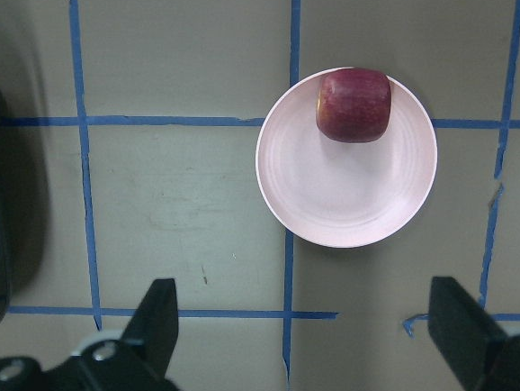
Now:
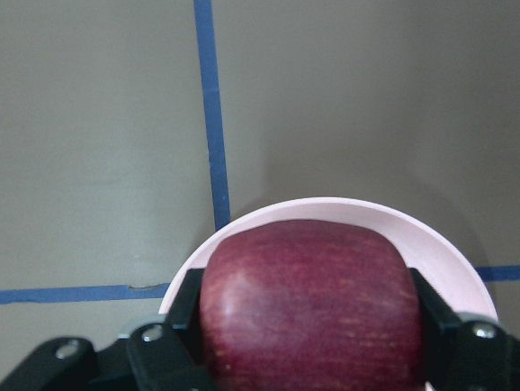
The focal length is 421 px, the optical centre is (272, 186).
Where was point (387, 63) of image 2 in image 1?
[390, 2]
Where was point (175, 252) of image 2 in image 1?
[266, 100]
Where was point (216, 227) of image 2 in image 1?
[290, 85]
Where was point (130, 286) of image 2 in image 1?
[238, 118]
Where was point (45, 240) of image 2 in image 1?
[193, 87]
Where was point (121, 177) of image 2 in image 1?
[240, 54]
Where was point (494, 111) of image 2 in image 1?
[443, 32]
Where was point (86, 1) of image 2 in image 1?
out of view
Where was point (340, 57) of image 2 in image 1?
out of view
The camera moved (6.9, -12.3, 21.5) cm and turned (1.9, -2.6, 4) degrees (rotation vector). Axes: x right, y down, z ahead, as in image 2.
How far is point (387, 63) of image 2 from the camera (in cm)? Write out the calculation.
Same point in image 1: (390, 2)
Lens distortion: small
Without the rotation = (390, 2) rotated by (-1.9, 2.6, -4) degrees = (396, 8)
Parallax in y = 8 - 63 = -55 px
Pixels from centre = 8 - 186 = -178 px
Depth = (focal length × move down - pixels from centre × move ahead) / parallax = (421 × (-12.3) - (-178) × 21.5) / (-55) = (-5178.3 - (-3827)) / (-55) = -1351.3 / (-55) = 24.6 cm
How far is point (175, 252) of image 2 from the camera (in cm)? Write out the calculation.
Same point in image 1: (266, 100)
Lens distortion: small
Without the rotation = (266, 100) rotated by (-1.9, 2.6, -4) degrees = (280, 114)
Parallax in y = 114 - 252 = -138 px
Pixels from centre = 114 - 186 = -72 px
Depth = (focal length × move down - pixels from centre × move ahead) / parallax = (421 × (-12.3) - (-72) × 21.5) / (-138) = (-5178.3 - (-1548)) / (-138) = -3630.3 / (-138) = 26.3 cm
